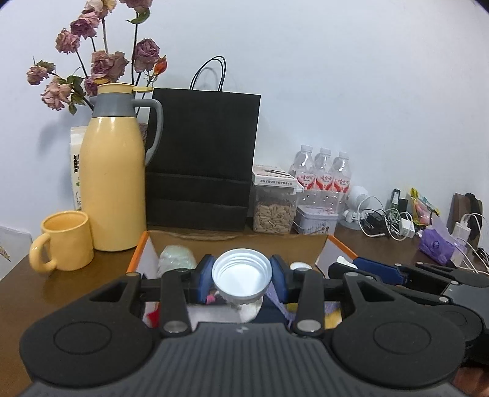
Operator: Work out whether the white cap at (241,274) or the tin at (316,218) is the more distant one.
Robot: the tin
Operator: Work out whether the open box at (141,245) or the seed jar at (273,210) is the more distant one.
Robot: the seed jar
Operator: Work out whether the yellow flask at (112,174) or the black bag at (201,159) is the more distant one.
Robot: the black bag
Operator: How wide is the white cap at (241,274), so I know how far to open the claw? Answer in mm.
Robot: 35 mm
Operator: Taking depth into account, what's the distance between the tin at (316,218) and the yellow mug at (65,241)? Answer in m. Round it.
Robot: 0.54 m
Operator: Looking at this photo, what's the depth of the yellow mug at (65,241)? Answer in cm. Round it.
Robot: 28 cm
